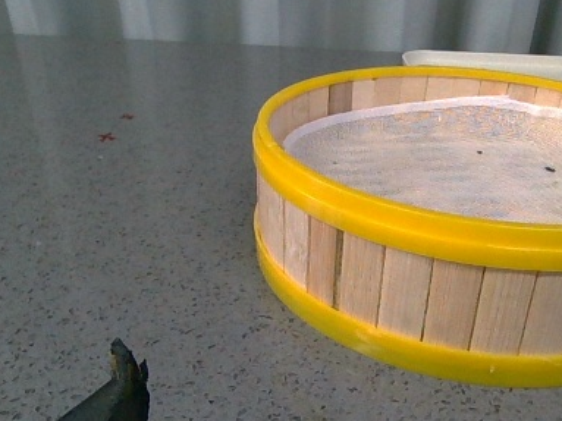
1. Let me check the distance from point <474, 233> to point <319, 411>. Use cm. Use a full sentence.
The direct distance between point <474, 233> and point <319, 411> works out to 8.0 cm.
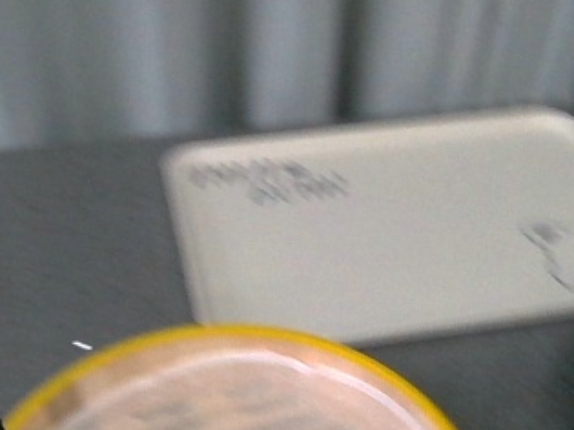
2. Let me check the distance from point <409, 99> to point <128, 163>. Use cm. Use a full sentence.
The direct distance between point <409, 99> and point <128, 163> works out to 28.3 cm.
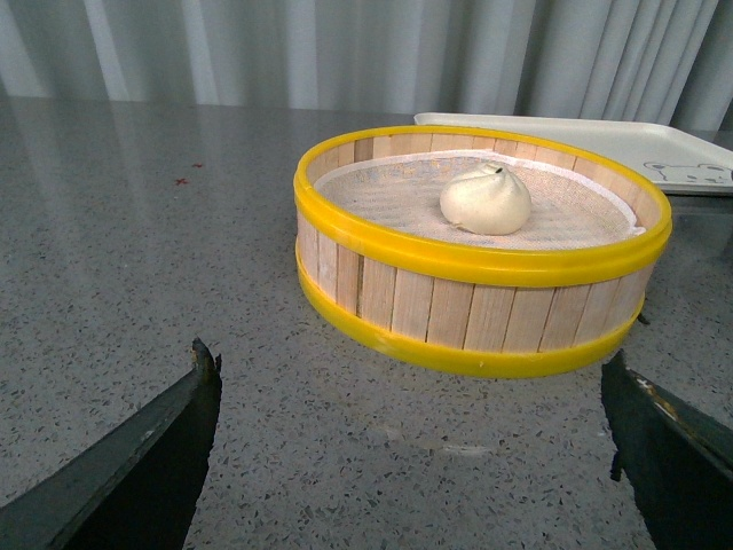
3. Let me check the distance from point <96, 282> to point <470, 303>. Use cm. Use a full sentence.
The direct distance between point <96, 282> and point <470, 303> works out to 21.9 cm.
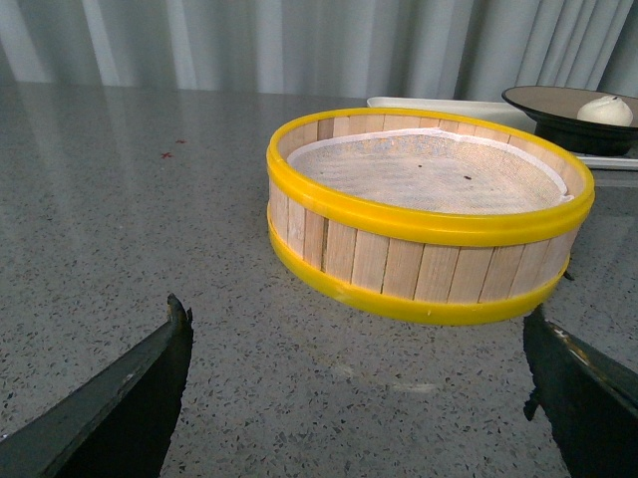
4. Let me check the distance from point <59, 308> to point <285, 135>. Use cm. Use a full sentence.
The direct distance between point <59, 308> and point <285, 135> works out to 18.2 cm.
